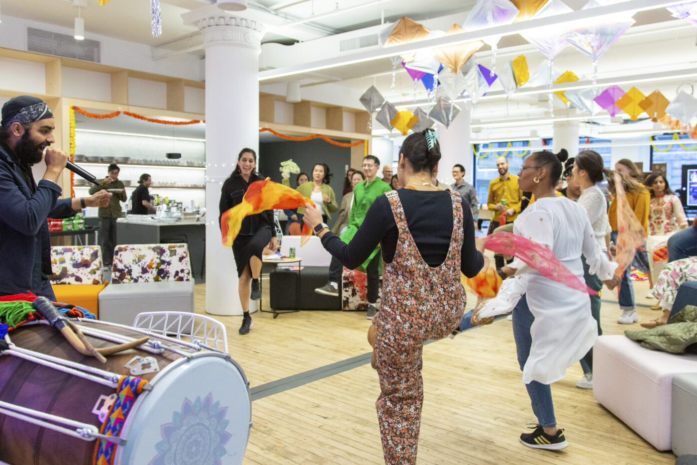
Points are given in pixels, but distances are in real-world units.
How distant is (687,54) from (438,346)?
320 inches

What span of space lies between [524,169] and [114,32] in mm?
7829

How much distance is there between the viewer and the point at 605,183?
7.44m

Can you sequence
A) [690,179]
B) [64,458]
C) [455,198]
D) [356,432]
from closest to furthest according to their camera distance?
[64,458], [455,198], [356,432], [690,179]

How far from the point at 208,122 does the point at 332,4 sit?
2.50 metres

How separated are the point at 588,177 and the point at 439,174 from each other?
19.6ft

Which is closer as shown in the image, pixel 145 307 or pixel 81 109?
pixel 145 307

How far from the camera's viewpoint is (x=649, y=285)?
7874mm

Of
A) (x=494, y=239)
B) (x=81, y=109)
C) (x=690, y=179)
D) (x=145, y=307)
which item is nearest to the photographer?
(x=494, y=239)

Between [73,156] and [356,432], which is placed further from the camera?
[73,156]

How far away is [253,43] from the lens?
6268 mm

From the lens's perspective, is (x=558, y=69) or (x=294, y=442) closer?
(x=294, y=442)

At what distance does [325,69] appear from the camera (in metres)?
8.93

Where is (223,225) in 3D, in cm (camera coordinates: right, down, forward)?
(-61, -4, 270)

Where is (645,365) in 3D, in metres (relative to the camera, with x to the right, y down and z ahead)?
(1.63, 0.73, 2.97)

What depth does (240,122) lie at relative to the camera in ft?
20.0

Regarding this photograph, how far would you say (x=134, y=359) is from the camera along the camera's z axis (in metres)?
1.34

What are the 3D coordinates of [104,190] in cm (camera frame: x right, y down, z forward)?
(-105, -18, 241)

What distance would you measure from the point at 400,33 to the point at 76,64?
564cm

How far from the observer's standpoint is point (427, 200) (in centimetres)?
204

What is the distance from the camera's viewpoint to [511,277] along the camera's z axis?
9.97 feet

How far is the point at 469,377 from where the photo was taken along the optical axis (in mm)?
4060

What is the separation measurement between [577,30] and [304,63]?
3.14m
